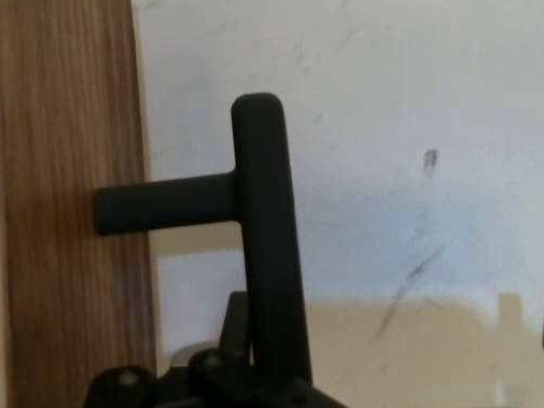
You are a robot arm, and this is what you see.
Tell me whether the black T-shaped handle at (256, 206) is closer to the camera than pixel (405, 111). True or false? true
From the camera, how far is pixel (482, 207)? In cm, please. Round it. roughly 24 cm
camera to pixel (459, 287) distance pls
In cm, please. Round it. roughly 23 cm
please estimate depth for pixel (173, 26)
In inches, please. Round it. roughly 10 in
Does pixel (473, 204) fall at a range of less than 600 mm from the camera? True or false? true
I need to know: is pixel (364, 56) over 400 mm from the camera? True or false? false
